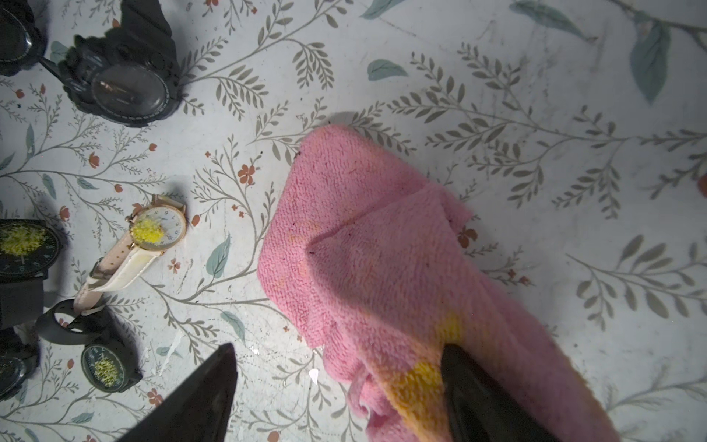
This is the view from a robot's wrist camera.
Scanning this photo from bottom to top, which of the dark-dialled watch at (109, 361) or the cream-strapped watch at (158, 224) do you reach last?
the cream-strapped watch

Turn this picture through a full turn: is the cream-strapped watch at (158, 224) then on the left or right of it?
left

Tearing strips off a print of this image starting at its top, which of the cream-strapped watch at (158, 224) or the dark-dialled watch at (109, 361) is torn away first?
the cream-strapped watch

